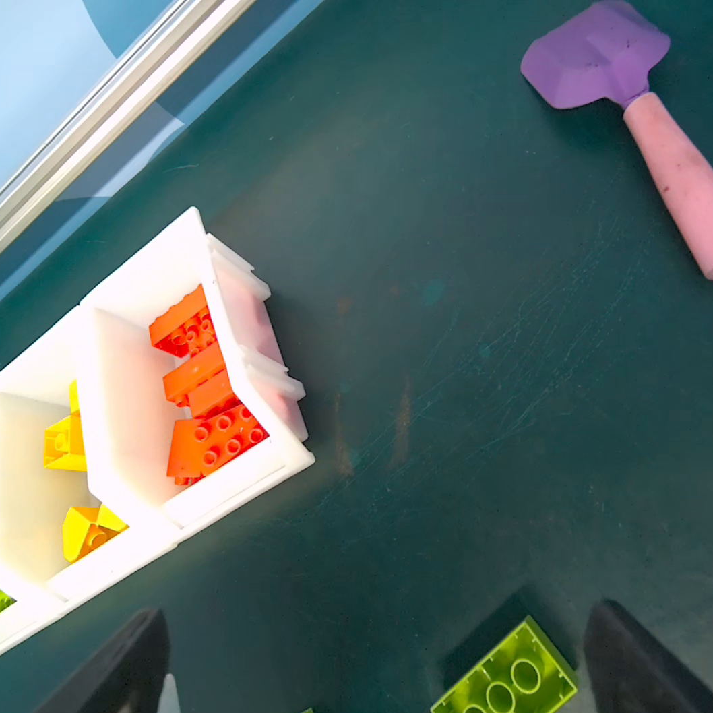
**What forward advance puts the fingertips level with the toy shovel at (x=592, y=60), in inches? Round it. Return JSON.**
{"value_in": 10}

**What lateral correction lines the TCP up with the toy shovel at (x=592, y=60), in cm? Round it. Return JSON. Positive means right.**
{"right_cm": 14}

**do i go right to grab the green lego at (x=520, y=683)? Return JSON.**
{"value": true}

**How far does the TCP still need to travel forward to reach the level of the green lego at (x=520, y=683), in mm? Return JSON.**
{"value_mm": 66}

